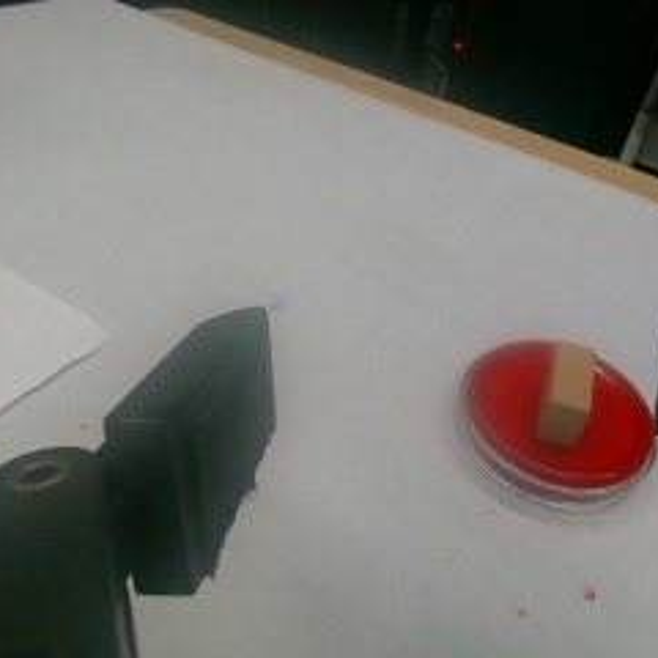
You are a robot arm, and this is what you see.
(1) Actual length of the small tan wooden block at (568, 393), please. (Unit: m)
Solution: Roughly 0.037 m at its longest.
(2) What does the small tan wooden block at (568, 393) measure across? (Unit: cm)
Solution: Around 1.6 cm across.
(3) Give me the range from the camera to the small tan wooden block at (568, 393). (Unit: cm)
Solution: About 21.1 cm.
